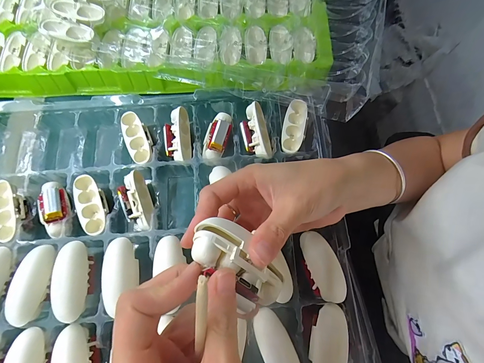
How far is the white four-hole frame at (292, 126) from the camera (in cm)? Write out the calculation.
Endpoints: (298, 99), (290, 153)
Actual span ≈ 6.1 cm
Span in pixels = √((298 − 290)² + (153 − 99)²) = 55 px
Focal length ≈ 250 px
Depth = focal length × actual span ÷ span in pixels = 250 × 6.1 ÷ 55 = 27.7 cm
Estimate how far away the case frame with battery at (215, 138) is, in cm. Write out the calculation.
Endpoints: (225, 112), (209, 159)
Actual span ≈ 5.5 cm
Span in pixels = √((225 − 209)² + (159 − 112)²) = 50 px
Depth = focal length × actual span ÷ span in pixels = 250 × 5.5 ÷ 50 = 27.5 cm
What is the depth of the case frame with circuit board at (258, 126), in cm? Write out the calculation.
Endpoints: (253, 101), (267, 158)
Actual span ≈ 6.6 cm
Span in pixels = √((267 − 253)² + (158 − 101)²) = 59 px
Depth = focal length × actual span ÷ span in pixels = 250 × 6.6 ÷ 59 = 28.0 cm
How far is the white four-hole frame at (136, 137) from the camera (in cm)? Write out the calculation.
Endpoints: (127, 111), (146, 162)
Actual span ≈ 6.1 cm
Span in pixels = √((146 − 127)² + (162 − 111)²) = 54 px
Depth = focal length × actual span ÷ span in pixels = 250 × 6.1 ÷ 54 = 28.2 cm
